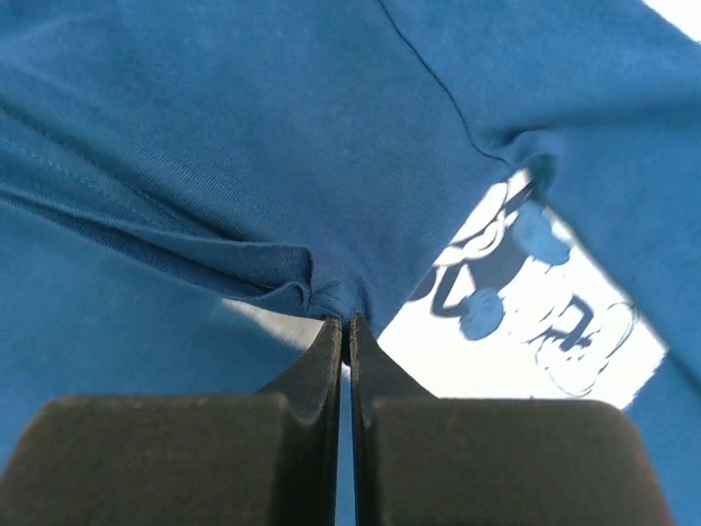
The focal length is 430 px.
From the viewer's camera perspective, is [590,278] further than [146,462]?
Yes

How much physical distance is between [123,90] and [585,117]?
184 mm

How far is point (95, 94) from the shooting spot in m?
0.167

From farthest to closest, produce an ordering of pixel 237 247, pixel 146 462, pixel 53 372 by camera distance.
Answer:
1. pixel 53 372
2. pixel 237 247
3. pixel 146 462

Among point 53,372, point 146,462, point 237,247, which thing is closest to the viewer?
point 146,462

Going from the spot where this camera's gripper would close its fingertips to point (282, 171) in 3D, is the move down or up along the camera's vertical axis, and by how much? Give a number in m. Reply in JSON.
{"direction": "up", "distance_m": 0.058}

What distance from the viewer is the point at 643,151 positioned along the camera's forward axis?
17.5cm

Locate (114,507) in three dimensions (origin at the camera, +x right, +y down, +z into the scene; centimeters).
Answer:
(-1.6, 1.6, 2.9)

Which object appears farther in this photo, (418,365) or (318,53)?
(418,365)

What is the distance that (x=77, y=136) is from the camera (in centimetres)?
16.5

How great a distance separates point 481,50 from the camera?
0.167 m

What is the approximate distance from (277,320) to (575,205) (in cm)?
13.4

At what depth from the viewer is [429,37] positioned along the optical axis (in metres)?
0.168

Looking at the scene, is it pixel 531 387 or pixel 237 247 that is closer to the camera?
pixel 237 247

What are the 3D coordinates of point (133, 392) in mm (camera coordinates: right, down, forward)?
(-94, 54, 184)

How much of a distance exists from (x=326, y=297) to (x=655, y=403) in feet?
0.534

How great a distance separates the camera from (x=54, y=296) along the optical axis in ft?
0.587

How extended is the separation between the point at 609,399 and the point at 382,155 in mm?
152

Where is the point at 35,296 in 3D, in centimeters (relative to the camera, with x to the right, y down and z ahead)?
(-13.3, 1.2, 17.9)

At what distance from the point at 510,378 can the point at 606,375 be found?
0.145 feet

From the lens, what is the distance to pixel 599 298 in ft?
0.623

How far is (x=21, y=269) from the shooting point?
179mm

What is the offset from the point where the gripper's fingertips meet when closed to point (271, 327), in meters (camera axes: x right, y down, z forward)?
(-0.033, 0.006, 0.035)

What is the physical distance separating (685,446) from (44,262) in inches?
11.81

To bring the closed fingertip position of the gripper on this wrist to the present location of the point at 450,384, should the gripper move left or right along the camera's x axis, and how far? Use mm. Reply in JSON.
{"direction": "right", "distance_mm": 46}

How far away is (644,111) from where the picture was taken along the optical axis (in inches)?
6.68

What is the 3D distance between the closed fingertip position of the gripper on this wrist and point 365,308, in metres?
0.028
